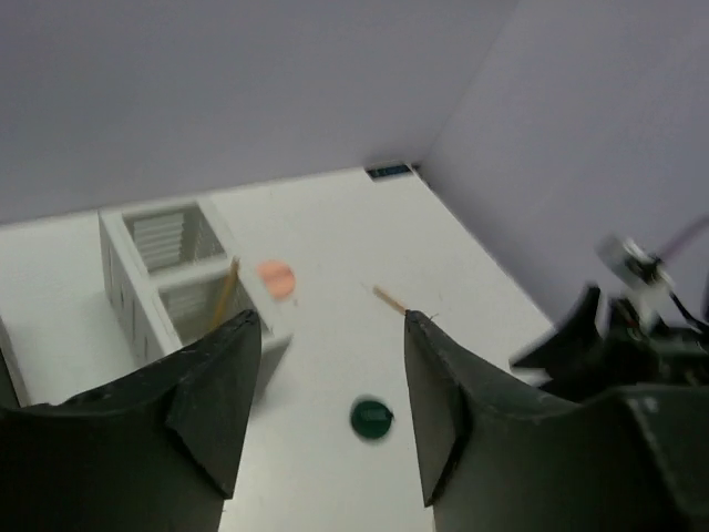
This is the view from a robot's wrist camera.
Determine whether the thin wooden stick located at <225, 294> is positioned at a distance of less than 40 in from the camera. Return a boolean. true
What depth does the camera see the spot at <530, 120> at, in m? Close to 0.723 m.
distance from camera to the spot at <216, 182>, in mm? 635 mm or so.
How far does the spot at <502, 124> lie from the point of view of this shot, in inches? Its depth is about 30.1 in.
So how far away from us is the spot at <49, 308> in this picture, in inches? The spot at <49, 308> sits about 18.1 in away.
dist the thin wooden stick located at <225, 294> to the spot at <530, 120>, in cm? 59.2 cm or so.
